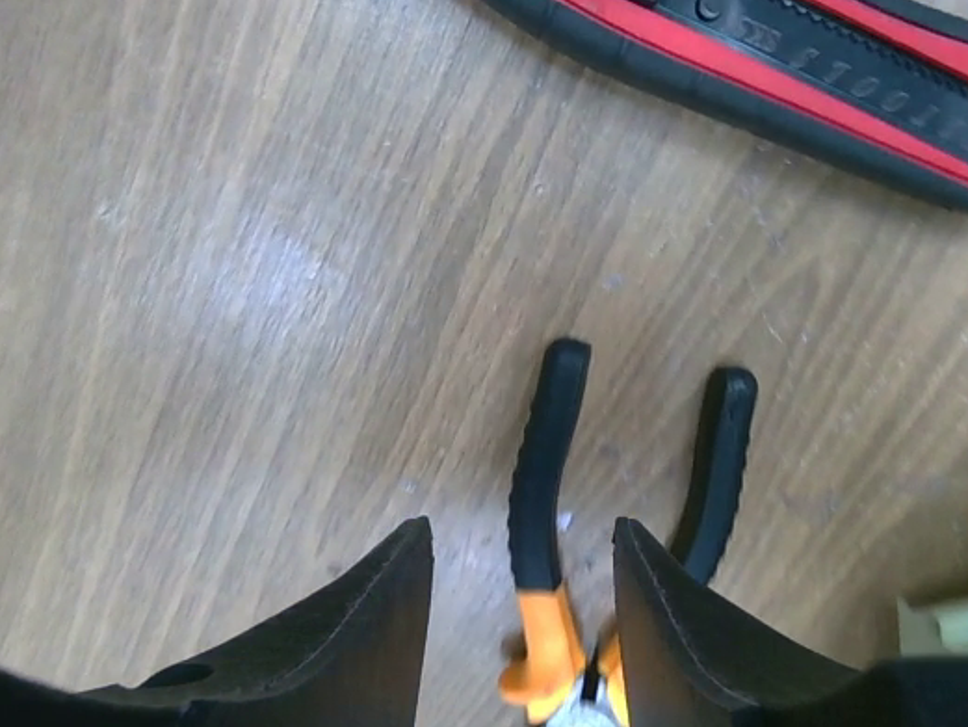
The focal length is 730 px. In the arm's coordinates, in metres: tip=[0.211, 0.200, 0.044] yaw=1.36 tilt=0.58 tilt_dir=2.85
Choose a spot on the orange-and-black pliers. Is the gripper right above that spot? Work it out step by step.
Orange-and-black pliers: pixel (550, 633)
Where the gripper would land: (519, 498)
Error right in the image ≈ 0.006 m
Error up in the image ≈ -0.034 m
Image right, in the arm's axes = (cos(yaw), sin(yaw)) = (cos(1.36), sin(1.36)) = (0.209, 0.978)
Image up, in the arm's axes = (-sin(yaw), cos(yaw)) = (-0.978, 0.209)
Move = error right × image right + error up × image up = 0.006 × (0.209, 0.978) + (-0.034) × (-0.978, 0.209) = (0.035, -0.001) m
New position = tip + move = (0.211, 0.200) + (0.035, -0.001) = (0.246, 0.199) m
Length of the move = √(0.035² + (-0.001)²) = 0.035 m
Lined up (within 0.02 m)? 0.035 ≥ 0.02, so no
